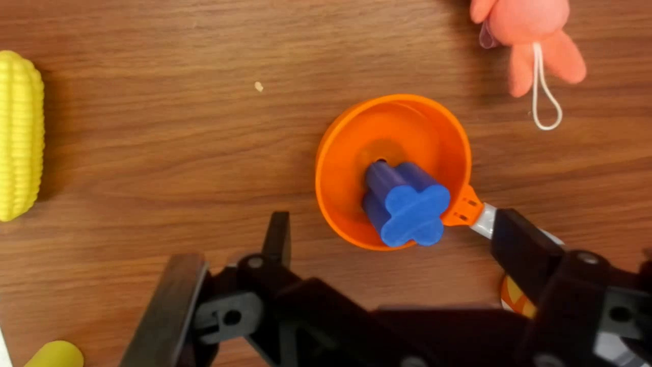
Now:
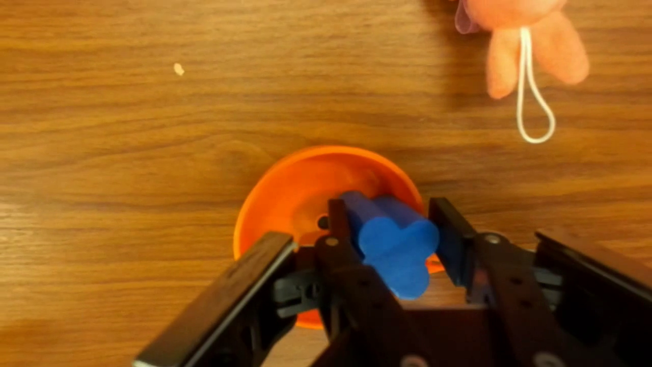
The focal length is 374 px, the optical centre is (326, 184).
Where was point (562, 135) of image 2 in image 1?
[565, 123]
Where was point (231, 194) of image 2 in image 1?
[300, 187]
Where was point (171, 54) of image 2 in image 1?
[252, 74]
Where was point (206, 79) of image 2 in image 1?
[281, 93]
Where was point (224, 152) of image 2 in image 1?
[295, 152]
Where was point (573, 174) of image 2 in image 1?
[574, 154]
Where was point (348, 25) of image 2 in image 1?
[394, 45]
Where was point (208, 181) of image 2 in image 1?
[282, 177]
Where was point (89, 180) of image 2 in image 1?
[182, 182]
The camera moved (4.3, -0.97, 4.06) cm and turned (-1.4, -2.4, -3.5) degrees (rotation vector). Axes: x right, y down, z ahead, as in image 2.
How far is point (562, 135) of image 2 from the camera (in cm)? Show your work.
Match in image 1: (565, 123)
Lens distortion: small
Corrected for the turn = (565, 123) rotated by (1.4, 2.4, 3.5) degrees = (592, 127)
Parallax in x = 592 - 562 = 30 px
Pixels from centre = 592 - 326 = 266 px
Depth = (focal length * move right - pixels from centre * move ahead) / parallax = (374 * 4.3 - 266 * 4.06) / 30 = (1608.2 - 1079.96) / 30 = 528.24 / 30 = 17.6 cm
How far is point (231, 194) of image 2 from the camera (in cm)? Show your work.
Match in image 1: (300, 187)
Lens distortion: small
Corrected for the turn = (300, 187) rotated by (1.4, 2.4, 3.5) degrees = (316, 177)
Parallax in x = 316 - 231 = 85 px
Pixels from centre = 316 - 326 = -10 px
Depth = (focal length * move right - pixels from centre * move ahead) / parallax = (374 * 4.3 - (-10) * 4.06) / 85 = (1608.2 - (-40.6)) / 85 = 1648.8 / 85 = 19.4 cm
